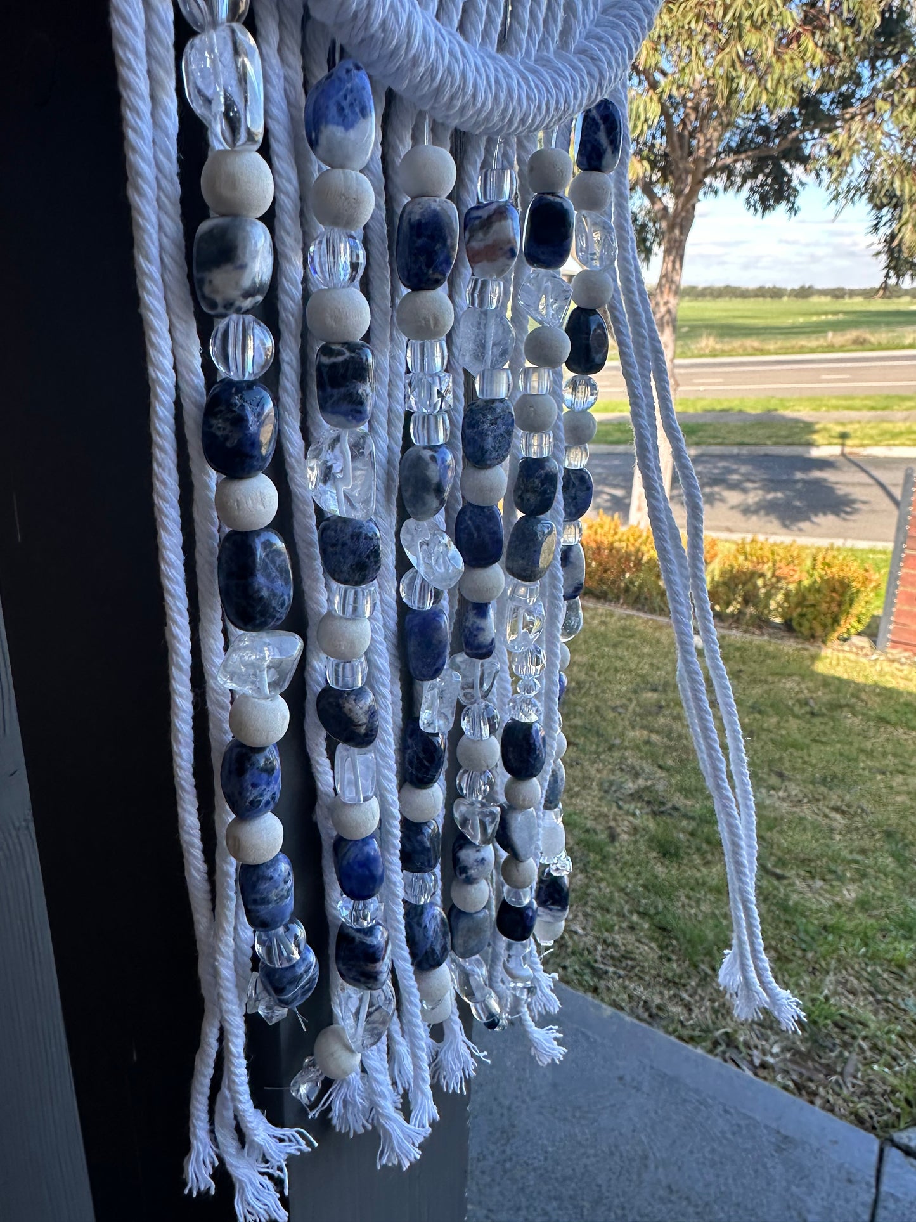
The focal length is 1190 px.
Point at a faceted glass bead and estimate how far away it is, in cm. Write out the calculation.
Pixel: (226, 85)
Opposite edges: (214, 28), (238, 148)
Size in pixels = sqrt((238 - 214)**2 + (148 - 28)**2) = 122 px
Real size ~ 1.9 cm
Distance from the camera = focal length * real size / size in pixels = 1190 * 1.9 / 122 = 18.5 cm
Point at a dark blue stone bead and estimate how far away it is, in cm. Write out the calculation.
Pixel: (254, 578)
Opposite edges: (250, 531), (260, 631)
Size in pixels = sqrt((260 - 250)**2 + (631 - 531)**2) = 100 px
Real size ~ 1.8 cm
Distance from the camera = focal length * real size / size in pixels = 1190 * 1.8 / 100 = 21.4 cm
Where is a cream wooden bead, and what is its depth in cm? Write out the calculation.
Pixel: (237, 182)
Opposite edges: (204, 167), (271, 200)
Size in pixels = sqrt((271 - 204)**2 + (200 - 167)**2) = 75 px
Real size ~ 1.2 cm
Distance from the camera = focal length * real size / size in pixels = 1190 * 1.2 / 75 = 19.0 cm
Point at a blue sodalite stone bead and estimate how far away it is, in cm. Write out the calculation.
Pixel: (341, 117)
Opposite edges: (340, 169), (343, 60)
Size in pixels = sqrt((343 - 340)**2 + (169 - 60)**2) = 109 px
Real size ~ 1.8 cm
Distance from the camera = focal length * real size / size in pixels = 1190 * 1.8 / 109 = 19.7 cm
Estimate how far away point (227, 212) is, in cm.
19.5
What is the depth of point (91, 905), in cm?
28.7
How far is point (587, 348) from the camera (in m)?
0.279
